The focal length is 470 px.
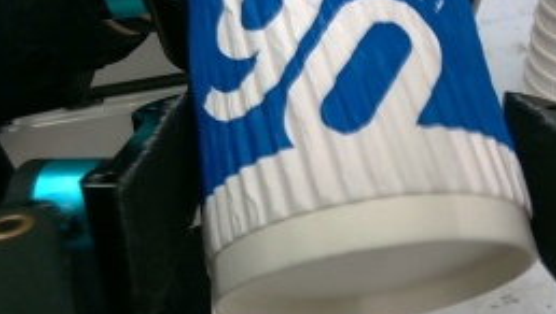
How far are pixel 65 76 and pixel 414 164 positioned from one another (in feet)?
1.02

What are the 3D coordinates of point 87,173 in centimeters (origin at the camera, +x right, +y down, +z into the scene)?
(-3.3, 0.3, 8.4)

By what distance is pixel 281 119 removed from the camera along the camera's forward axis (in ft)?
0.27

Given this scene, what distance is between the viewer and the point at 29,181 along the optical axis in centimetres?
8.6

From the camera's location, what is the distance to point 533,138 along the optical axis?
9.7 cm

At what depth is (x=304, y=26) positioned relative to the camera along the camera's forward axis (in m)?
0.09

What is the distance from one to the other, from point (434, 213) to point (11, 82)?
333mm

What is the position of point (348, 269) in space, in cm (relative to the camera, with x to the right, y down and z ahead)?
(1.2, 2.0, 8.2)

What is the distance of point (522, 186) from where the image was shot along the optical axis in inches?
3.34

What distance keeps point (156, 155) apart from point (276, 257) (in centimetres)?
3.1

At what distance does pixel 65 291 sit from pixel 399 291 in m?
0.07

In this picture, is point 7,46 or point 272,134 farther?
point 7,46

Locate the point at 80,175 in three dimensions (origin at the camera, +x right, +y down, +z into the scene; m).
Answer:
(-0.035, 0.003, 0.085)

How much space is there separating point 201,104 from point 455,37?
0.05m

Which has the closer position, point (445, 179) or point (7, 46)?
point (445, 179)

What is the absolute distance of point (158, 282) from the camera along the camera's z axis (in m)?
0.09

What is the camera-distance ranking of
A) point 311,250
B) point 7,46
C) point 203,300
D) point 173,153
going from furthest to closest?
1. point 203,300
2. point 7,46
3. point 173,153
4. point 311,250

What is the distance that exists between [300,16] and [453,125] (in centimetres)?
3.4

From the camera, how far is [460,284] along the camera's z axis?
0.10 m

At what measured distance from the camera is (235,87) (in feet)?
0.29

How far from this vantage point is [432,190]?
7.4 centimetres

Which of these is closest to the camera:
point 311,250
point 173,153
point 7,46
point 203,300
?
point 311,250

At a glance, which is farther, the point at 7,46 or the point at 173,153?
the point at 7,46
